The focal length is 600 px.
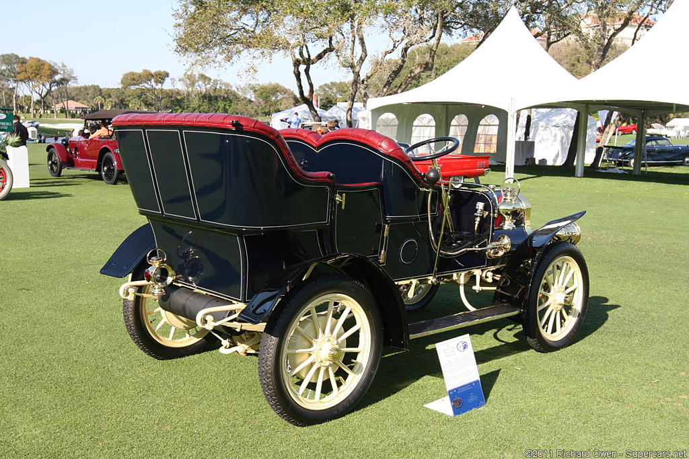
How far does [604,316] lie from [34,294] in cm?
500

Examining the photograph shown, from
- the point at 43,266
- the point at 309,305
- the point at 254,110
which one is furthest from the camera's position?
the point at 254,110

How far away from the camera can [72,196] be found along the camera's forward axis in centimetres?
1237

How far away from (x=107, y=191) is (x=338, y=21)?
1260 cm

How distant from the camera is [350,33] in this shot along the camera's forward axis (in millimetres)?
23625

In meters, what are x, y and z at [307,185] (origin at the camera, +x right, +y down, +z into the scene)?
(-0.19, -0.22, 2.98)

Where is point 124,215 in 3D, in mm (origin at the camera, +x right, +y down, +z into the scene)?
(-3756, -241, 10148)

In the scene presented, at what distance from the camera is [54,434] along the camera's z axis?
2959 mm

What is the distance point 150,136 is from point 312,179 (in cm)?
84

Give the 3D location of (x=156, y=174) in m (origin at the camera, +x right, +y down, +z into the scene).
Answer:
(-0.98, -0.29, 3.09)

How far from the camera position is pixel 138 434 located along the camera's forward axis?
2990 mm

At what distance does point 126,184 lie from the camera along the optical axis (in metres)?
15.4

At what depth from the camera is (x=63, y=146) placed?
15977 millimetres

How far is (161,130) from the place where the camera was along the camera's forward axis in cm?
293

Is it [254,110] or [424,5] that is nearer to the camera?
[424,5]

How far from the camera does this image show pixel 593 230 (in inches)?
373

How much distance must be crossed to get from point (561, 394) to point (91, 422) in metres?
2.64

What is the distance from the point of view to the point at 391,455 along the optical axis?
2830 mm

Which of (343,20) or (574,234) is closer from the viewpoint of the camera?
(574,234)

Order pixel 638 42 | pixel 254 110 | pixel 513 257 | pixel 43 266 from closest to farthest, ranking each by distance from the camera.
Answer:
pixel 513 257 < pixel 43 266 < pixel 638 42 < pixel 254 110

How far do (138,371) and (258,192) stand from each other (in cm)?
171

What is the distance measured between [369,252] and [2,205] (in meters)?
9.57
